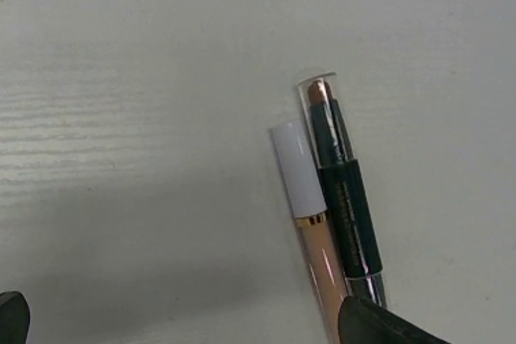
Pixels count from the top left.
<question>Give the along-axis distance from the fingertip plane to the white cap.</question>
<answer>approximately 0.092 metres</answer>
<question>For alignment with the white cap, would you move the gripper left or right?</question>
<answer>right</answer>
